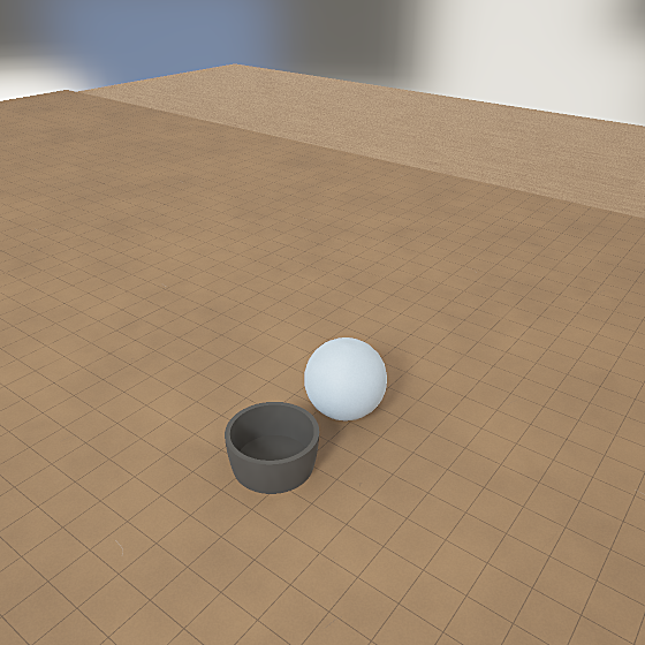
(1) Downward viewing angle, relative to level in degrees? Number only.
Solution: 31
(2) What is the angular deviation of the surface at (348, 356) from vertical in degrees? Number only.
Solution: 68
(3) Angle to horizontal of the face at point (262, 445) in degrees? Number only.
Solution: 0
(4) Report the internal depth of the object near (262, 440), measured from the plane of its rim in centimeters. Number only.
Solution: 2
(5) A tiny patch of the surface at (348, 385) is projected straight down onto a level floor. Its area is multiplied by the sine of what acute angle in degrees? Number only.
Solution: 28
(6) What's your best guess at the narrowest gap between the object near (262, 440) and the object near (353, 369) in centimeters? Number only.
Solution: 1
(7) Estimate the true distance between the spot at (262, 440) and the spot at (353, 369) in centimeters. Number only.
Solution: 6
